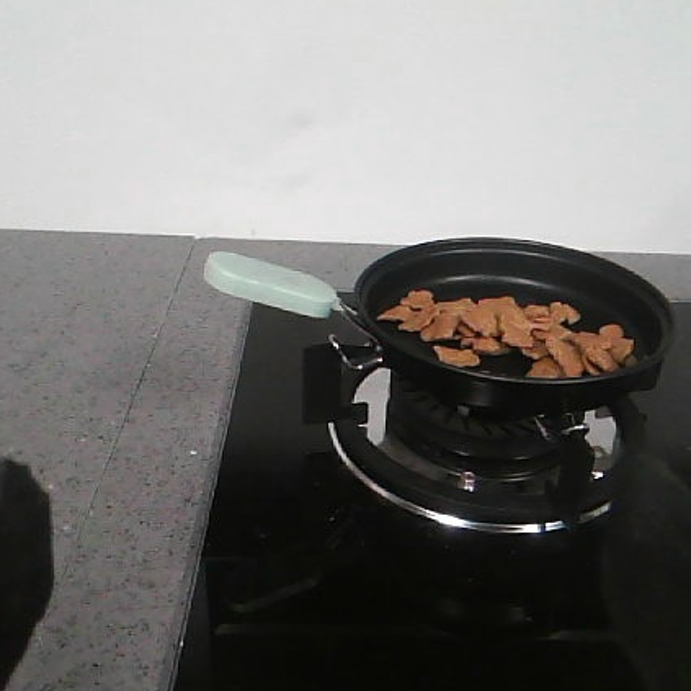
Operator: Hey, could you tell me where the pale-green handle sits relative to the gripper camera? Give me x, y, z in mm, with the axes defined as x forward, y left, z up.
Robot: (368, 51, 37)
